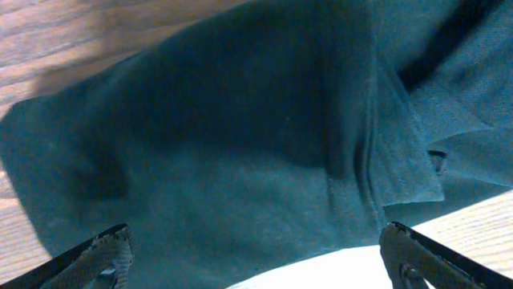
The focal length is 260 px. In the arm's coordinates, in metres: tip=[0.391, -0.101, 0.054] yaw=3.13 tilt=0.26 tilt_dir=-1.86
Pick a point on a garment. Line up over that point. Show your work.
Garment: pixel (305, 124)
Spot straight below the gripper: (250, 186)
Error right in the picture ≈ 0.030 m
Error up in the picture ≈ 0.034 m
Picture right, in the arm's axes = (cos(yaw), sin(yaw)) = (cos(3.13), sin(3.13)) = (-1.000, 0.012)
Picture up, in the arm's axes = (-sin(yaw), cos(yaw)) = (-0.012, -1.000)
Move = error right · picture right + error up · picture up = 0.030 · (-1.000, 0.012) + 0.034 · (-0.012, -1.000) = (-0.030, -0.034) m
Target = tip + move = (0.391, -0.101) + (-0.030, -0.034) = (0.361, -0.135) m
Distance to move = √((-0.030)² + (-0.034)²) = 0.045 m
Lined up before the move (within 0.02 m)? 0.045 ≥ 0.02, so no
